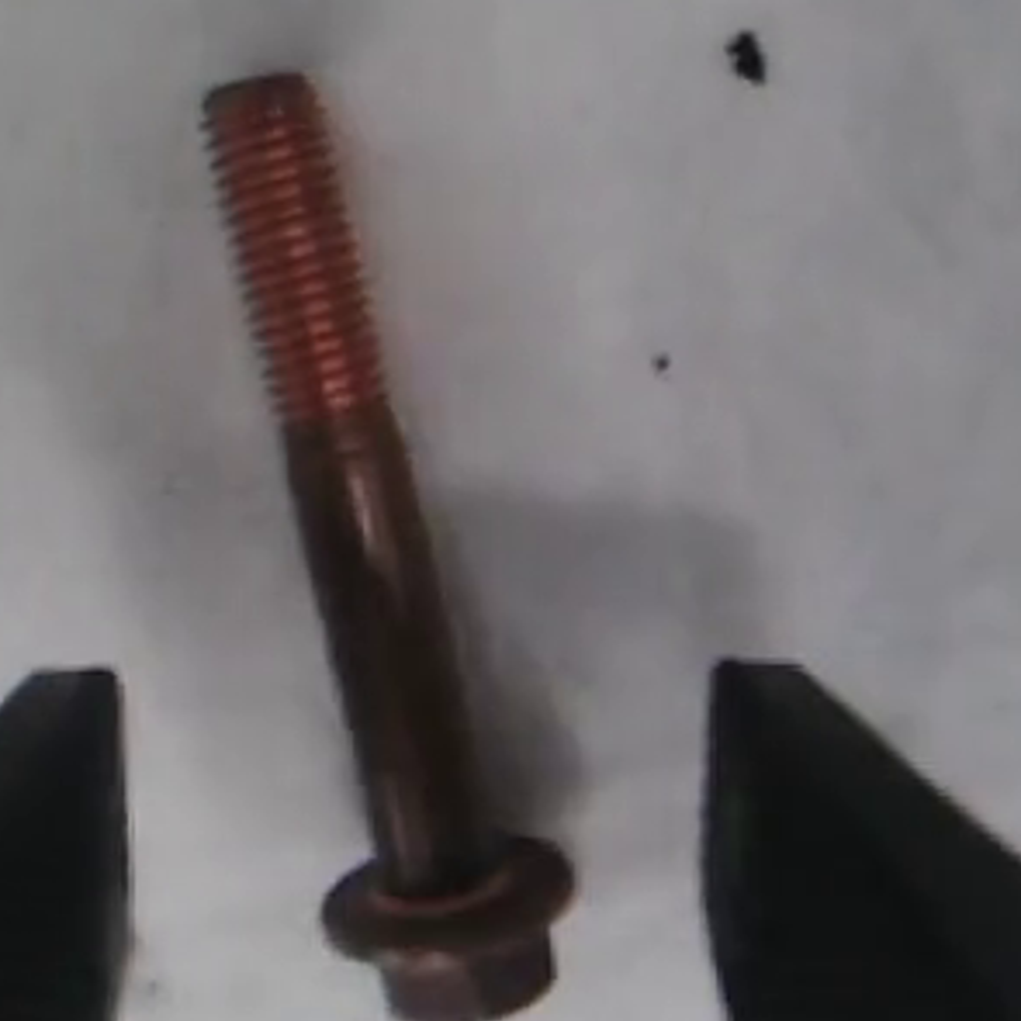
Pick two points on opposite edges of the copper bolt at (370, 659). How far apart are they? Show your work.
True size: about 7.2 cm
Edges: (212, 173), (487, 1019)
Size in the image = sqrt((487 - 212)^2 + (1019 - 173)^2) = 890 px
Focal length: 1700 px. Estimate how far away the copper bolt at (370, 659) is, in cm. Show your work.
Distance from the camera = focal length * true size / size in the image = 1700 * 7.2 / 890 = 13.8 cm
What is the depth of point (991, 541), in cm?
13.6
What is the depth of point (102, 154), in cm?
14.1
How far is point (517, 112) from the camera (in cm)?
13.5
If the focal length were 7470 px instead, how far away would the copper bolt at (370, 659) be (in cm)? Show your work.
Distance from the camera = focal length * true size / size in the image = 7470 * 7.2 / 890 = 60.4 cm
